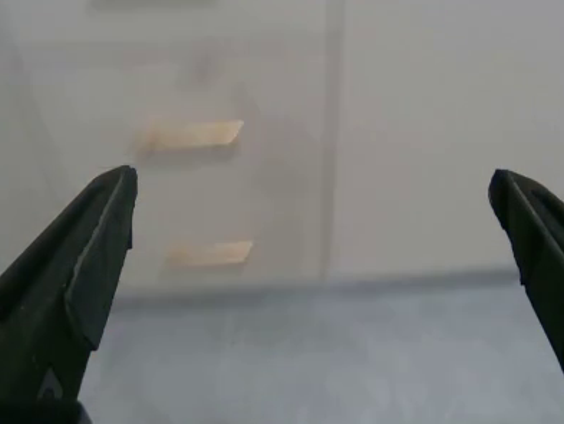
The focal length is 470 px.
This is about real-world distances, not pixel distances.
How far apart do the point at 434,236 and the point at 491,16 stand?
0.397m

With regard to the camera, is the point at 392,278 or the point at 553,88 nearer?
the point at 553,88

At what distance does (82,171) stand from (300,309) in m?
0.494

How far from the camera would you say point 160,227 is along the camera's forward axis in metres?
0.783

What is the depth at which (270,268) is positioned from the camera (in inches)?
34.46

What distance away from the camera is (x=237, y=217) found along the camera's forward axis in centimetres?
78.2

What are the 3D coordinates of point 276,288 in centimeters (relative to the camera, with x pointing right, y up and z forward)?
(-1.2, -15.9, 99.0)

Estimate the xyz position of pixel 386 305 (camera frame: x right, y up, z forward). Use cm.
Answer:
(21.0, -18.7, 95.1)

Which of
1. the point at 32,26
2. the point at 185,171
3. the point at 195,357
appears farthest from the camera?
the point at 195,357

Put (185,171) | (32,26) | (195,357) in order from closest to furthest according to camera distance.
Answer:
(32,26) < (185,171) < (195,357)

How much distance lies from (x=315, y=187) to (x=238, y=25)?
284mm

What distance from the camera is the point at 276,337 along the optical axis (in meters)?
0.917

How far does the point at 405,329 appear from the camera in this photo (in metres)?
0.918

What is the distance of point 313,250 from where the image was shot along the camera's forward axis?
0.854m

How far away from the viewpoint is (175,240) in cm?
80.5

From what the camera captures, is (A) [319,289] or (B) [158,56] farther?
(A) [319,289]

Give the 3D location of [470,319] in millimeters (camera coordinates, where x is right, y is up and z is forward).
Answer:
(367, -210, 925)

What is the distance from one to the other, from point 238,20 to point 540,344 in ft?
2.566

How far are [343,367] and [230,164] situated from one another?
43.8 centimetres

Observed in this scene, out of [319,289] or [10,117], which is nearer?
[10,117]

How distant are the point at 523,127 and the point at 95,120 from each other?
0.631 meters

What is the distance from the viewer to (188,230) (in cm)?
79.1

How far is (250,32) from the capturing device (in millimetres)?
577
